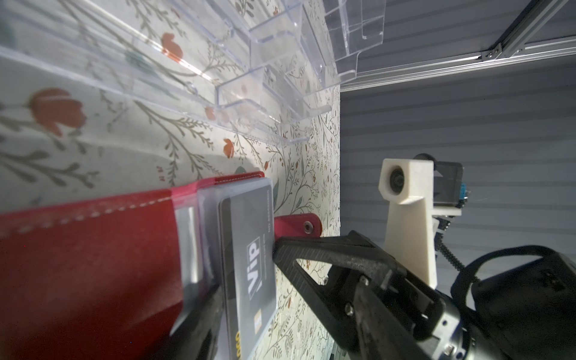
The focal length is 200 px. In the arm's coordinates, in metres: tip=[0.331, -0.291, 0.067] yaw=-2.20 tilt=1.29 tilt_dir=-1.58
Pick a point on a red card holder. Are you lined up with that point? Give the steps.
Red card holder: pixel (91, 281)
Going straight down, the gripper lands at: (241, 287)
Offset right in the image ~ -0.056 m
Offset up in the image ~ 0.019 m
Image right, in the arm's axes = (cos(yaw), sin(yaw)) = (cos(-2.20), sin(-2.20)) = (-0.589, -0.808)
Image up, in the arm's axes = (-sin(yaw), cos(yaw)) = (0.808, -0.589)
Move = offset right * image right + offset up * image up = -0.056 * (-0.589, -0.808) + 0.019 * (0.808, -0.589) = (0.048, 0.034) m
New position = tip + move = (0.331, -0.291) + (0.048, 0.034) = (0.379, -0.257) m
Length of the move = sqrt(0.048**2 + 0.034**2) = 0.059 m
Lined up (within 0.02 m)? 0.059 >= 0.02, so no
